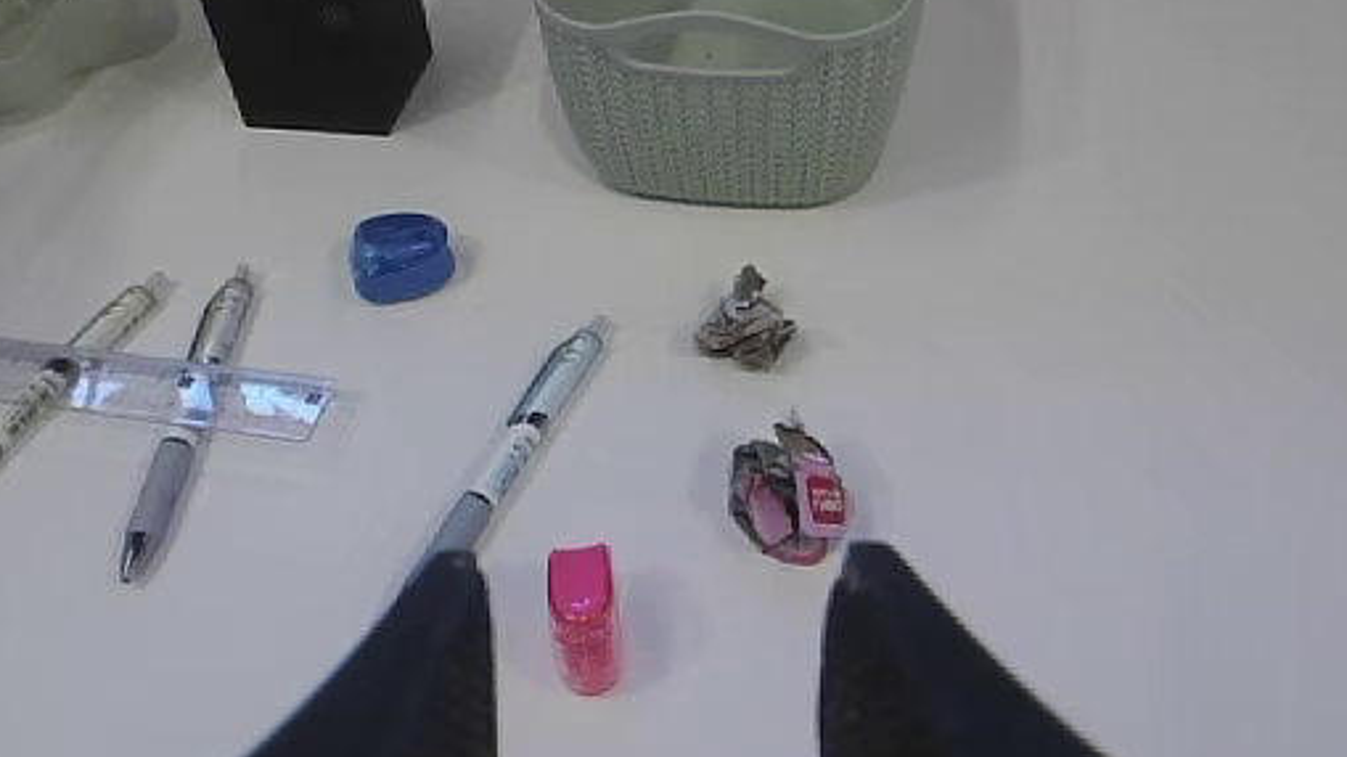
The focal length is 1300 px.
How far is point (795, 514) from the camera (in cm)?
41.3
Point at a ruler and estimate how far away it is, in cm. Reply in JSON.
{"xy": [130, 387], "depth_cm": 48.9}
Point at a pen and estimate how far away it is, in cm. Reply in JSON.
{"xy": [123, 316], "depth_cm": 51.3}
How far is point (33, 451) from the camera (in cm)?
47.5
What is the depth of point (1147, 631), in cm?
39.4
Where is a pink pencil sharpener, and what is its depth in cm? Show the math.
Position in the image: (583, 586)
Opposite edges: (575, 549), (592, 694)
Size in the image = sqrt((592 - 575)^2 + (694 - 549)^2) = 146 px
Physical size ≈ 4.4 cm
Depth = focal length * physical size / size in the image = 1300 * 4.4 / 146 = 39.2 cm
